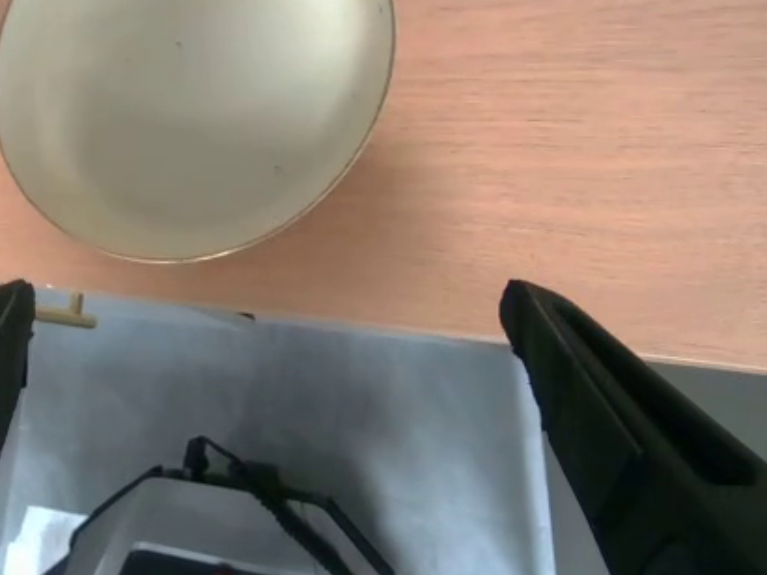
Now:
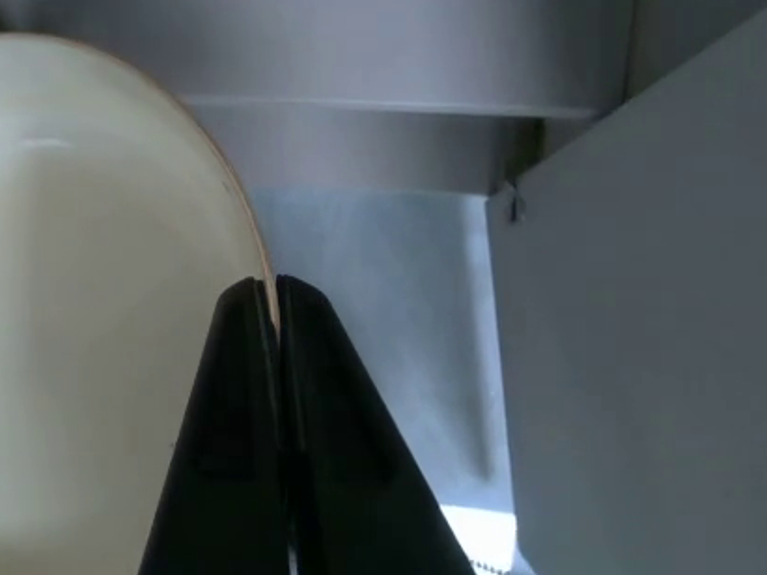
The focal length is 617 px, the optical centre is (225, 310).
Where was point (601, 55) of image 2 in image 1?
hidden
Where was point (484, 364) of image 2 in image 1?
[532, 495]
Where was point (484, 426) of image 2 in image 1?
[532, 551]
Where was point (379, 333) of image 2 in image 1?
[437, 459]
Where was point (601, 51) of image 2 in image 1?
hidden
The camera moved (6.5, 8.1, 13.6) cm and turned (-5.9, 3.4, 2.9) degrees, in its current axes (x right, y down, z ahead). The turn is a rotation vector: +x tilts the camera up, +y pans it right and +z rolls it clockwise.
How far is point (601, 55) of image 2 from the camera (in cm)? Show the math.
In image 1: hidden, so can't triangulate
Depth by eye ≈ 37.5 cm
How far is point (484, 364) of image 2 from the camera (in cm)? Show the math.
In image 1: (532, 495)
Lens distortion: small
Without the rotation = (532, 495) rotated by (5.9, -3.4, -2.9) degrees = (488, 410)
Parallax in y = 410 - 364 = 46 px
Pixels from centre = 410 - 310 = 100 px
Depth = (focal length · move down - pixels from centre · move ahead) / parallax = (617 · 8.1 - 100 · 13.6) / 46 = (4997.7 - 1360) / 46 = 3637.7 / 46 = 79.1 cm
